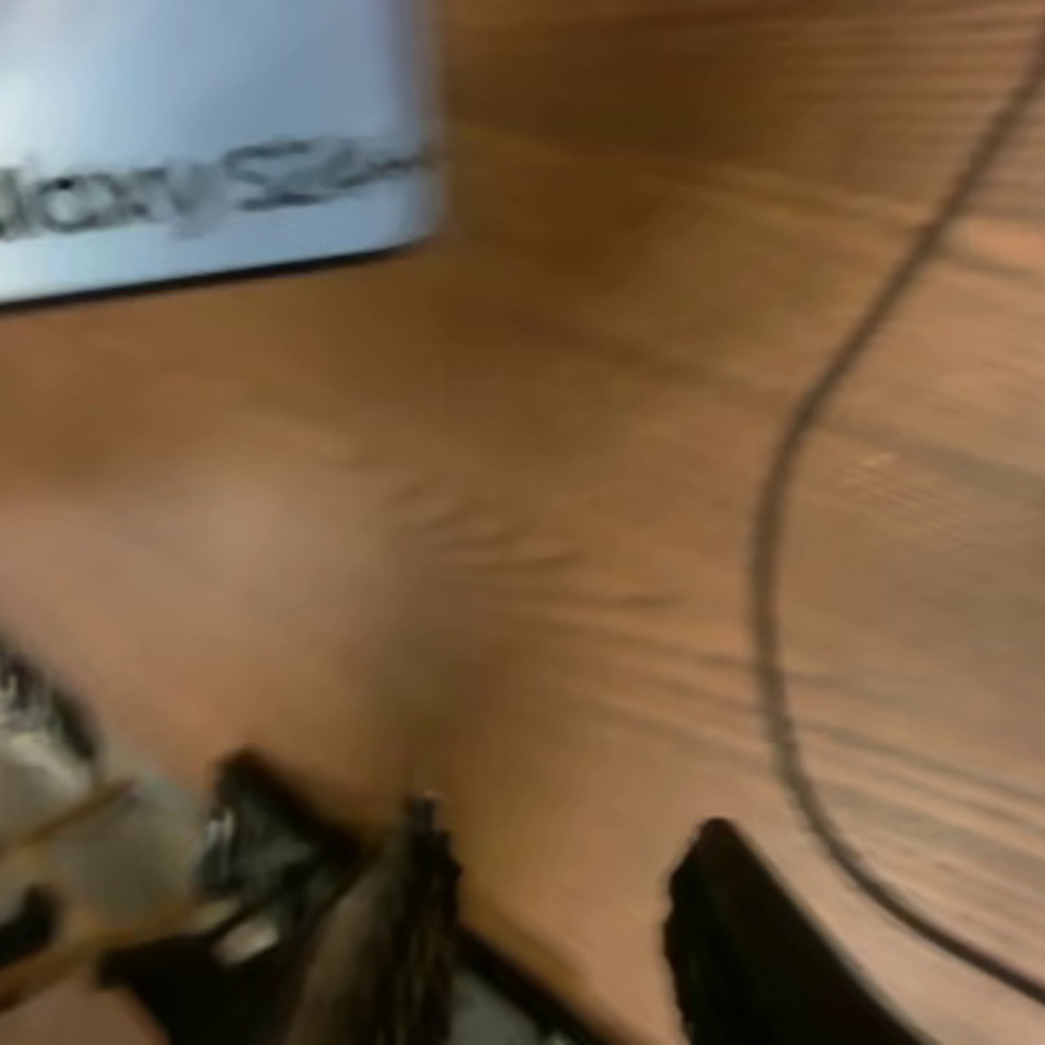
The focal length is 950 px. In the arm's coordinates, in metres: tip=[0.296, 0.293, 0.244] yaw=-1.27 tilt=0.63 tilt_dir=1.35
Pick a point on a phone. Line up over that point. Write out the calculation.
Phone: at (108, 132)
Where the gripper would land: (1011, 544)
Gap right in the image ≈ -0.065 m
Gap up in the image ≈ 0.079 m
Image right, in the arm's axes = (cos(yaw), sin(yaw)) = (cos(-1.27), sin(-1.27)) = (0.296, -0.955)
Image up, in the arm's axes = (-sin(yaw), cos(yaw)) = (0.955, 0.296)
Move = gap right · image right + gap up · image up = -0.065 · (0.296, -0.955) + 0.079 · (0.955, 0.296) = (0.056, 0.085) m
Goal = tip + move = (0.296, 0.293) + (0.056, 0.085) = (0.352, 0.378) m
Length of the move = √(0.056² + 0.085²) = 0.102 m
Lined up already (within 0.02 m)? 0.102 ≥ 0.02, so no
